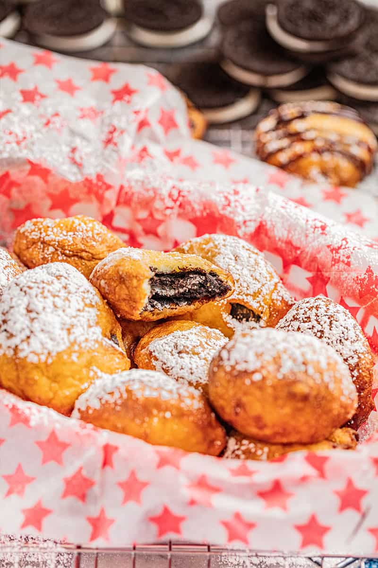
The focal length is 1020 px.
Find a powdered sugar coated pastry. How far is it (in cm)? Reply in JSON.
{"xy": [152, 411], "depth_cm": 41.7}
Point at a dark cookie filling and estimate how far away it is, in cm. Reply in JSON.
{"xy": [184, 289], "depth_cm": 47.0}
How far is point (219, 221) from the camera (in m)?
0.56
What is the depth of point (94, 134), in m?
0.62
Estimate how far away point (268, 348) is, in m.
0.42
